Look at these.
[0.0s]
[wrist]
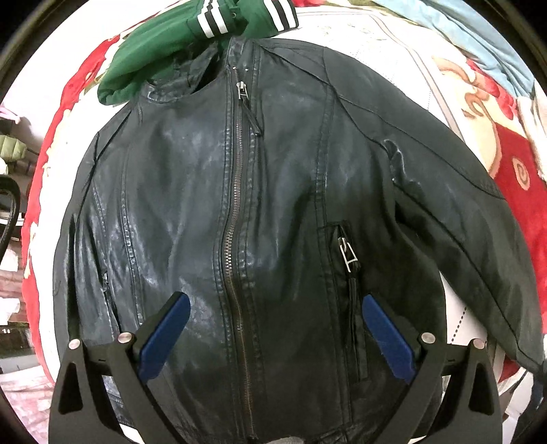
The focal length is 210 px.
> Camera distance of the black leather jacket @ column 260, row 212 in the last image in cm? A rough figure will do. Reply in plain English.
Seen from the camera, the black leather jacket @ column 260, row 212 in the last image lies at a depth of 19 centimetres.
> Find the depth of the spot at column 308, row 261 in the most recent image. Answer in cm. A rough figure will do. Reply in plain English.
The photo places the spot at column 308, row 261 in the most recent image at a depth of 19 centimetres.
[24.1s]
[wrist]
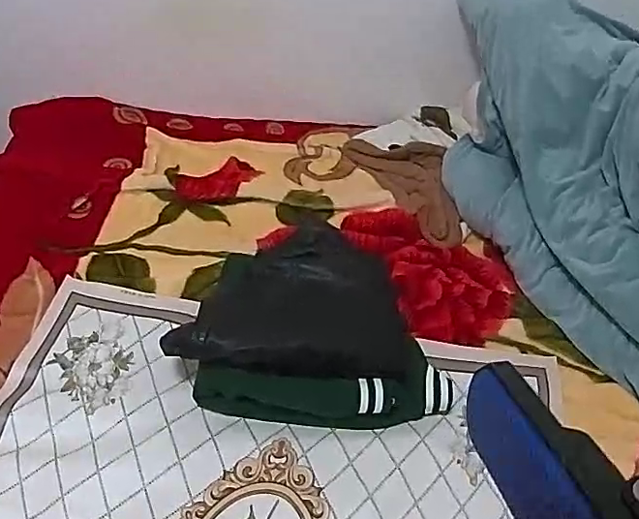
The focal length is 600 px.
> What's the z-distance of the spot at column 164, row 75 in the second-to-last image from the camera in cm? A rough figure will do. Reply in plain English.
The distance between the lens and the spot at column 164, row 75 in the second-to-last image is 28 centimetres.
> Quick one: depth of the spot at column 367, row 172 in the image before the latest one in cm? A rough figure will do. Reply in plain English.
The camera is separated from the spot at column 367, row 172 in the image before the latest one by 19 centimetres.
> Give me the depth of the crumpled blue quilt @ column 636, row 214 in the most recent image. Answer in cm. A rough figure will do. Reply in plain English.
The camera sees the crumpled blue quilt @ column 636, row 214 in the most recent image at a depth of 91 centimetres.
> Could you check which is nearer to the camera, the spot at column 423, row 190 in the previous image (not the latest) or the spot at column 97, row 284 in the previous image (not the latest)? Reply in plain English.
Depth-wise, of the spot at column 423, row 190 in the previous image (not the latest) and the spot at column 97, row 284 in the previous image (not the latest), the nearer is the spot at column 423, row 190 in the previous image (not the latest).
